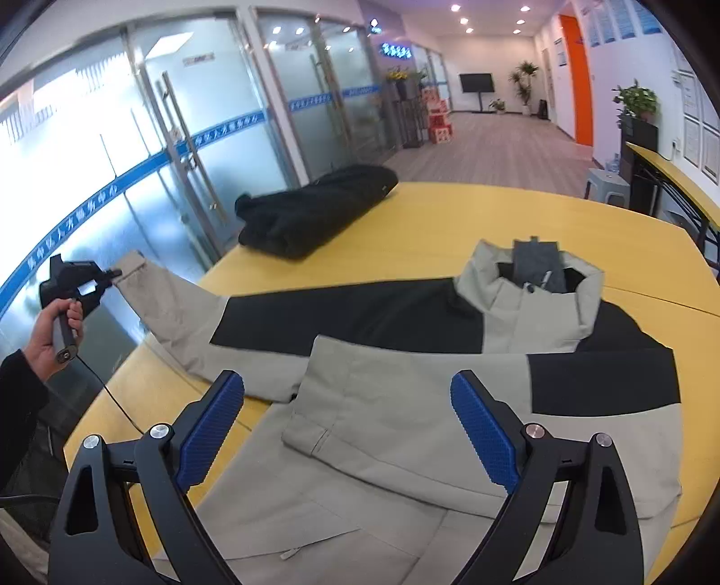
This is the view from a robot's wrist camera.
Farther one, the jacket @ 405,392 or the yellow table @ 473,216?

the yellow table

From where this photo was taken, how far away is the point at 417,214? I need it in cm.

65.1 centimetres

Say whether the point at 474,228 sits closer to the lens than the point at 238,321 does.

nope

